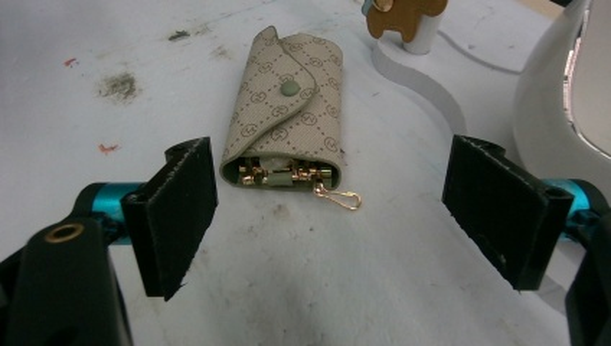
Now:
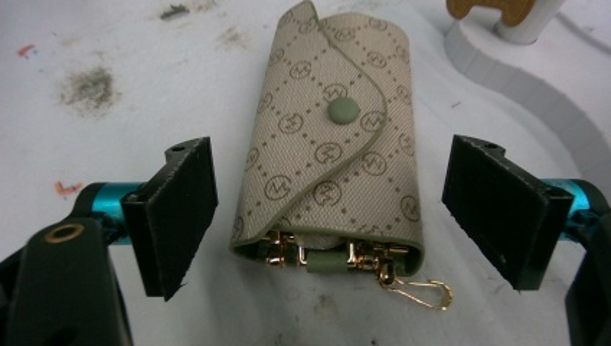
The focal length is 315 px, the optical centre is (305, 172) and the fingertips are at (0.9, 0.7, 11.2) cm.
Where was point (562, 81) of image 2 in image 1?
[442, 77]
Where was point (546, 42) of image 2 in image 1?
[434, 52]
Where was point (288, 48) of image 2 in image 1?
[258, 55]
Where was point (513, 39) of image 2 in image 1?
[413, 51]
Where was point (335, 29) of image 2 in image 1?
[290, 44]
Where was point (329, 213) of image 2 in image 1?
[280, 144]
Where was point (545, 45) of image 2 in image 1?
[433, 54]
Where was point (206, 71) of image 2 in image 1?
[203, 74]
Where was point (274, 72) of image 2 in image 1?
[249, 70]
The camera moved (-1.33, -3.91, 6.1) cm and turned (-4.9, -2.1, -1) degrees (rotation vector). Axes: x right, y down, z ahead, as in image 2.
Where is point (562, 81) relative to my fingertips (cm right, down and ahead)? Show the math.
Match in image 1: (442, 77)
Lens distortion: small
Corrected for the turn = (442, 77) rotated by (4.9, 2.1, 1) degrees = (462, 47)
Shift in x = 462 − 562 = -100 px
Pixels from centre = 462 − 305 = 157 px
Depth = (focal length × move right − pixels from centre × move ahead) ÷ shift = (315 × (-1.33) − 157 × 6.1) ÷ (-100) = (-418.95 − 957.7) ÷ (-100) = -1376.65 ÷ (-100) = 13.8 cm
Right of the camera = (x − centre x) × depth ÷ focal length = (562 − 305) × 13.8 ÷ 315 = 11.3 cm
Down from the camera = (y − centre y) × depth ÷ focal length = (81 − 172) × 13.8 ÷ 315 = -4.0 cm
Offset = (right, down, depth) − fingertips = (11.3, -4.0, 13.8) − (0.9, 0.7, 11.2) = (10.4, -4.7, 2.6) cm
Is that point where the fingertips would close? no
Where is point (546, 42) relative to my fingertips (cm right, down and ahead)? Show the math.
Match in image 1: (434, 52)
Lens distortion: small
Corrected for the turn = (434, 52) rotated by (4.9, 2.1, 1) degrees = (455, 20)
Shift in x = 455 − 546 = -91 px
Pixels from centre = 455 − 305 = 150 px
Depth = (focal length × move right − pixels from centre × move ahead) ÷ shift = (315 × (-1.33) − 150 × 6.1) ÷ (-91) = (-418.95 − 915) ÷ (-91) = -1333.95 ÷ (-91) = 14.7 cm
Right of the camera ≈ 11.5 cm
Down from the camera ≈ -6.1 cm
Offset = (right, down, depth) − fingertips = (11.5, -6.1, 14.7) − (0.9, 0.7, 11.2) = (10.6, -6.8, 3.5) cm
Is that point where the fingertips would close? no
